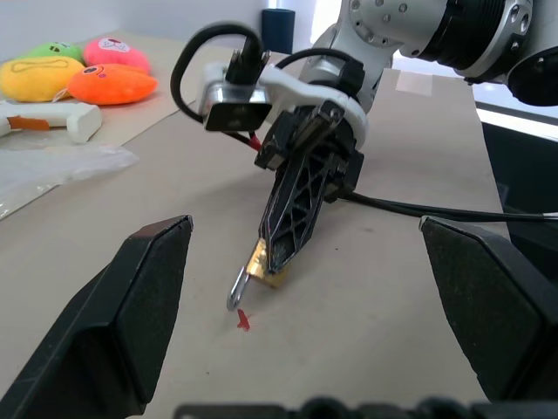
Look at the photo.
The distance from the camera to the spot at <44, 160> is 12.0 inches.
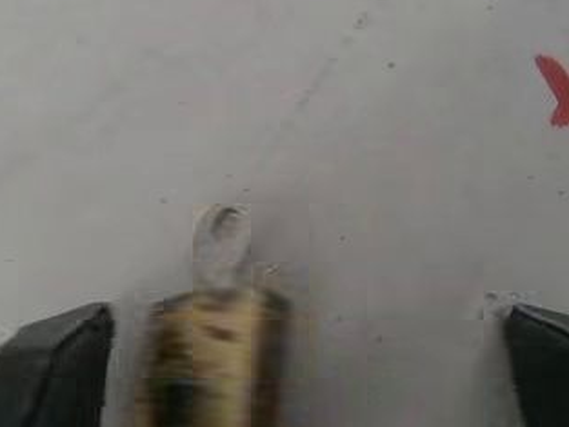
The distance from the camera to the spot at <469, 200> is 4.3 inches.
